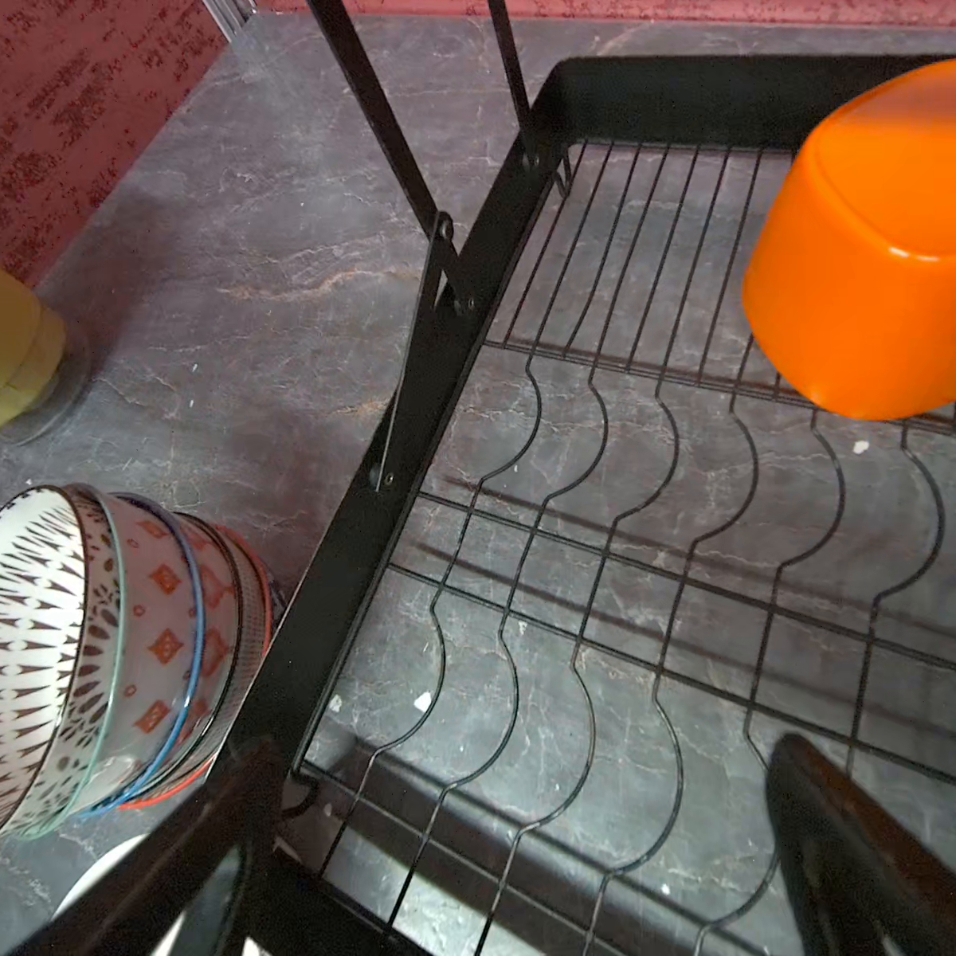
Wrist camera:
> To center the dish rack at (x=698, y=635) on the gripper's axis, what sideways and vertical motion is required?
7.9 centimeters to the right and 7.6 centimeters down
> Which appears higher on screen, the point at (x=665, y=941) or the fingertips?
the fingertips
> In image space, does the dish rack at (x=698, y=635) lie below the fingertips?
no
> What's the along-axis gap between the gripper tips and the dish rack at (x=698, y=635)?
11.1 centimeters
